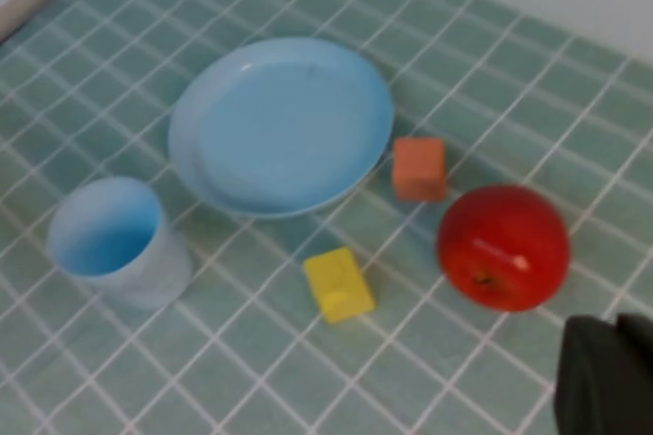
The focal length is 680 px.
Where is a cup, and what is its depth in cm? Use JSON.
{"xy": [117, 242], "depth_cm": 48.8}
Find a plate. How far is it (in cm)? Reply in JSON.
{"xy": [280, 122], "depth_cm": 56.7}
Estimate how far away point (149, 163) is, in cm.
56.9
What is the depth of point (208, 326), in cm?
48.1
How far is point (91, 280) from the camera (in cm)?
41.4
